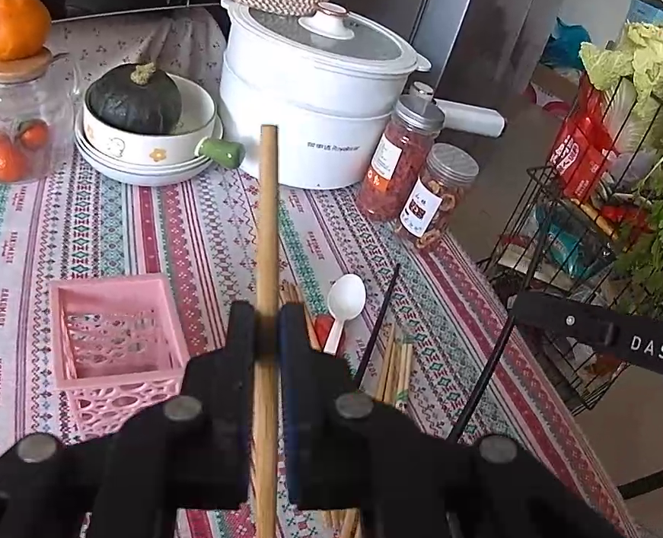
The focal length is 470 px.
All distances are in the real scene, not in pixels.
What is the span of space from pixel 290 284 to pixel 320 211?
0.13 m

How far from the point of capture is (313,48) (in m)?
0.44

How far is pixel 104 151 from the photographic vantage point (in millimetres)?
424

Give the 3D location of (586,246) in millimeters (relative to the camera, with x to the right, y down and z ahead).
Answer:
(340, -18, 556)

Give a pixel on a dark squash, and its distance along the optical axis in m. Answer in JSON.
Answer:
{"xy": [142, 123], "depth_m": 0.421}

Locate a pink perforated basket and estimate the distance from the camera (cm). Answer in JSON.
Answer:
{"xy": [116, 336], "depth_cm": 30.1}

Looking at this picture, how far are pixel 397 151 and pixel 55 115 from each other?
1.271ft

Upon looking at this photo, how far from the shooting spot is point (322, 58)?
419 mm

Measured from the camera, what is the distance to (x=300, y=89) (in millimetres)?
446

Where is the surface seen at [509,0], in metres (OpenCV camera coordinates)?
(0.357, -0.485, 0.734)

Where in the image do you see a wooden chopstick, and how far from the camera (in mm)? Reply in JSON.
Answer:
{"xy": [268, 222], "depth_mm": 138}

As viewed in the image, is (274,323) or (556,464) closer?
(274,323)

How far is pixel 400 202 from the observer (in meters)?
0.54

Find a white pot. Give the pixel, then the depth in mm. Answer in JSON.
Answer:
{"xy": [317, 100], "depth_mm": 454}

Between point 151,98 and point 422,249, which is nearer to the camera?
point 151,98

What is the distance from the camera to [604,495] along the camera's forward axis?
1.192 feet

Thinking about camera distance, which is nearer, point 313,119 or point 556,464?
point 556,464

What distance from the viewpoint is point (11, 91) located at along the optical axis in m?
0.35

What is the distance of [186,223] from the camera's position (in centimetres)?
45.7

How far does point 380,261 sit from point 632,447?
901mm

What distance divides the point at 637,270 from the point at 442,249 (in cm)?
24.0
